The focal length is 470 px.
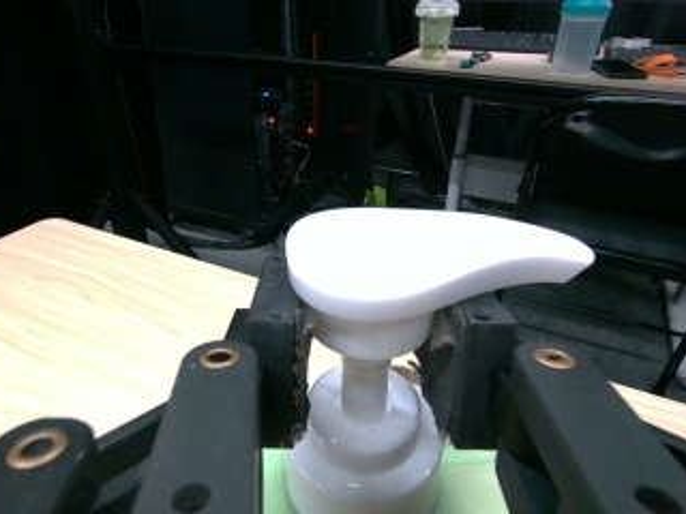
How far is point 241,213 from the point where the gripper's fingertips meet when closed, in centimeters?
169.2

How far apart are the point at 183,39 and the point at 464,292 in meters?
1.65

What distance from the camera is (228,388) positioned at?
0.06 meters

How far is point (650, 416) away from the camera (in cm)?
37.6

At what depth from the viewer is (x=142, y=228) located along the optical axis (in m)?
1.64

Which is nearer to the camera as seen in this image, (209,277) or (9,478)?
(9,478)

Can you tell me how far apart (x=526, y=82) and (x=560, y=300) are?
2.906ft

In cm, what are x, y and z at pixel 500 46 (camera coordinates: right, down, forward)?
(42.1, -56.7, 126.4)

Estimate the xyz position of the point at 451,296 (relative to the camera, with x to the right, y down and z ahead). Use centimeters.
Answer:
(1.9, 0.7, 8.4)

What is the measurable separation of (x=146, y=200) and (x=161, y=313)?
4.064 ft

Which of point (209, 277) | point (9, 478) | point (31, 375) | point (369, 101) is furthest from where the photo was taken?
point (369, 101)

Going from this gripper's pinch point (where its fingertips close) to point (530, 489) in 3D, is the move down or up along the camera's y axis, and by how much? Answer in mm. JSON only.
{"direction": "down", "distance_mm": 27}

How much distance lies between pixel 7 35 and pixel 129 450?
1570mm

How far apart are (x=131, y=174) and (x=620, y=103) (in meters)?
1.37

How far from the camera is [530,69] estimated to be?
104.2 cm

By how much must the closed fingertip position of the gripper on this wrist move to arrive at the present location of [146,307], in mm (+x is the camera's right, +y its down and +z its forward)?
(-208, 46, 362)

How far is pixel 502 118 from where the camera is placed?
66.42 inches

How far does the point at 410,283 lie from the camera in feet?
0.27

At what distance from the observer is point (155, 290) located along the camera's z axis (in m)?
0.50

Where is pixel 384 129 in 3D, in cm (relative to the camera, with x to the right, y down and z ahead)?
(18.3, -56.8, 208.6)

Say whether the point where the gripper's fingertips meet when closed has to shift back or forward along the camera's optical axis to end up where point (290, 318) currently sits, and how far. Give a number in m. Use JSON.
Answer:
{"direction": "back", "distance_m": 0.035}

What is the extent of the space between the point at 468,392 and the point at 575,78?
3.495 ft

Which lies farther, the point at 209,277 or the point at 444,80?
the point at 444,80

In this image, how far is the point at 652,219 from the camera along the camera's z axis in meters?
1.08

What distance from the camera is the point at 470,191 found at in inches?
63.52

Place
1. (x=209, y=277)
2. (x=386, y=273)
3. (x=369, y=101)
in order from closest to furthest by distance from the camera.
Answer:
(x=386, y=273)
(x=209, y=277)
(x=369, y=101)

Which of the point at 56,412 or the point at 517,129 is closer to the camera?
the point at 56,412
